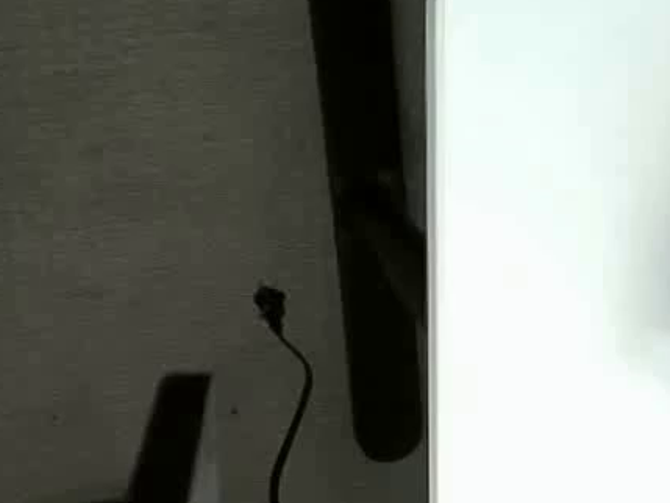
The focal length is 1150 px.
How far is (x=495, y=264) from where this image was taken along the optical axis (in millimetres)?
462

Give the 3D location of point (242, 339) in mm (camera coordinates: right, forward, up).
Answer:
(-105, 1300, -101)

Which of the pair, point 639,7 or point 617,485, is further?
point 617,485

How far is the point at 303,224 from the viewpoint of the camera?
49.71 inches

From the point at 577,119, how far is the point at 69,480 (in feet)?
3.342

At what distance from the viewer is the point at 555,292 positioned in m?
0.472

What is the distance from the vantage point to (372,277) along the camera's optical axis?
1254 mm

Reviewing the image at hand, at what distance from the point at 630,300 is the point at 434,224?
0.094m

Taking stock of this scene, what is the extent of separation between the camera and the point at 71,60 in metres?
1.150

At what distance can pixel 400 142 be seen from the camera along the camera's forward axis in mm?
1212

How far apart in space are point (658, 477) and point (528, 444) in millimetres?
66

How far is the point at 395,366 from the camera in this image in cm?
130.0

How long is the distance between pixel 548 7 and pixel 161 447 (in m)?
0.329

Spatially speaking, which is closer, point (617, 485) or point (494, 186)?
point (494, 186)

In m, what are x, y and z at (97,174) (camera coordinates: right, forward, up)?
(-0.249, 1.197, 0.081)

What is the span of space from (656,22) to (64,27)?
0.812 metres

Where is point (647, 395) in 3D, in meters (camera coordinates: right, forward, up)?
(0.135, 0.498, -0.063)

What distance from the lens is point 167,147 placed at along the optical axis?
1202 mm

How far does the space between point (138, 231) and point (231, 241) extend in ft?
0.335

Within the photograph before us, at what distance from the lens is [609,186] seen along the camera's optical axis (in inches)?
18.05
